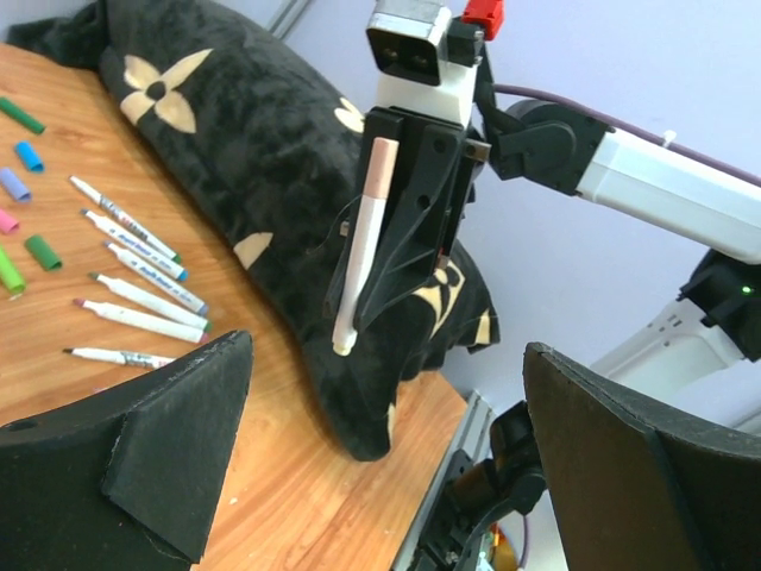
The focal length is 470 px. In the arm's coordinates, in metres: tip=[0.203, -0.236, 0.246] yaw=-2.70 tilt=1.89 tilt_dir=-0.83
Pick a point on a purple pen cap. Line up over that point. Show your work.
Purple pen cap: pixel (12, 183)
Spot straight below the gripper: below the image
Offset right in the image ≈ -0.239 m
Offset up in the image ≈ 0.257 m
Image right, in the arm's axes = (cos(yaw), sin(yaw)) = (cos(-2.70), sin(-2.70)) = (-0.904, -0.427)
Image up, in the arm's axes = (-sin(yaw), cos(yaw)) = (0.427, -0.904)
Move = offset right × image right + offset up × image up = -0.239 × (-0.904, -0.427) + 0.257 × (0.427, -0.904) = (0.326, -0.130) m
New position = tip + move = (0.203, -0.236) + (0.326, -0.130) = (0.529, -0.366) m
Length of the move = √(0.326² + (-0.130)²) = 0.351 m
Lined up before the move (within 0.02 m)? 0.351 ≥ 0.02, so no
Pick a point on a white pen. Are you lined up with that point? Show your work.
White pen: pixel (104, 225)
Spot straight below the gripper: below the image
Offset right in the image ≈ -0.172 m
Offset up in the image ≈ 0.291 m
Image right, in the arm's axes = (cos(yaw), sin(yaw)) = (cos(-2.70), sin(-2.70)) = (-0.904, -0.427)
Image up, in the arm's axes = (-sin(yaw), cos(yaw)) = (0.427, -0.904)
Move = offset right × image right + offset up × image up = -0.172 × (-0.904, -0.427) + 0.291 × (0.427, -0.904) = (0.280, -0.190) m
New position = tip + move = (0.203, -0.236) + (0.280, -0.190) = (0.483, -0.426) m
Length of the move = √(0.280² + (-0.190)²) = 0.338 m
Lined up (within 0.02 m)? 0.338 ≥ 0.02, so no
